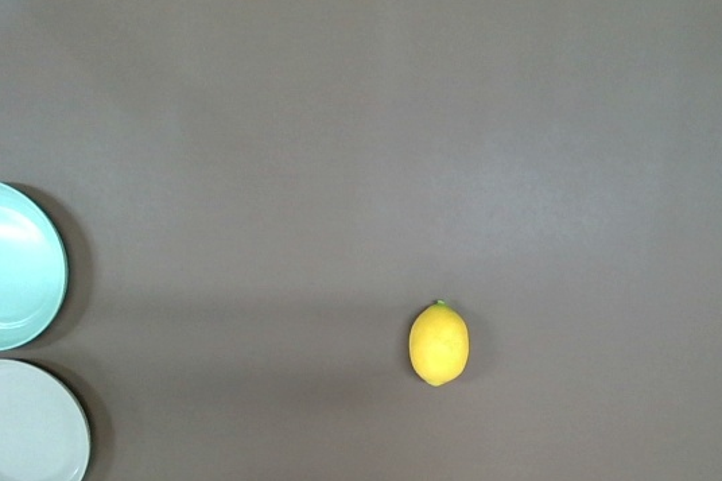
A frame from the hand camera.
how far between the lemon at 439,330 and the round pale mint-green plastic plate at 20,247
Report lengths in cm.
~48.4 cm
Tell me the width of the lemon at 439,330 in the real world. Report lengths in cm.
~7.3 cm
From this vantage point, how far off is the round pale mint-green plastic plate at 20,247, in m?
~0.586 m
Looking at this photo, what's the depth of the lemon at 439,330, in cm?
~55.7 cm
